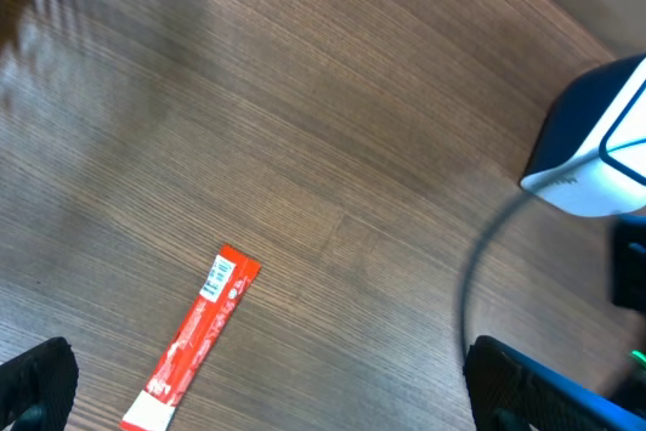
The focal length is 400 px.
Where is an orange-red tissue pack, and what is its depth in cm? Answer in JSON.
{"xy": [236, 268], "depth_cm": 31.2}
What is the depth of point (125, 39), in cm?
29.7
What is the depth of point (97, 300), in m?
0.293
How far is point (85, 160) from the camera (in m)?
0.291
